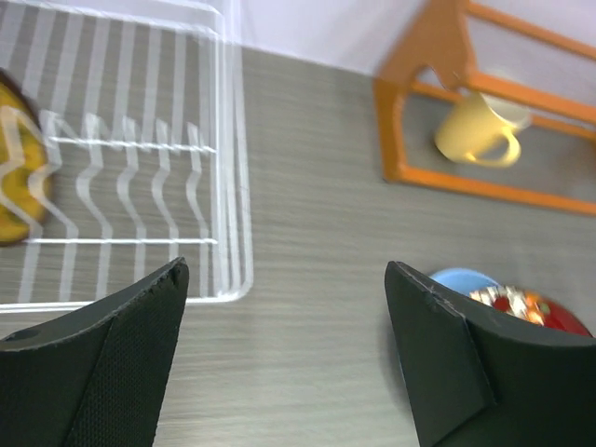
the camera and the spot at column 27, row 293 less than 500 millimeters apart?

Yep

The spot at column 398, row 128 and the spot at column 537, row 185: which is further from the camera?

The spot at column 537, row 185

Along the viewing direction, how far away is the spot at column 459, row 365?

Roughly 87 millimeters

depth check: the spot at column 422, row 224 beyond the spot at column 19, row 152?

Yep

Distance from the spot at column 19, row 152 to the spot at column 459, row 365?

Roughly 391 millimeters

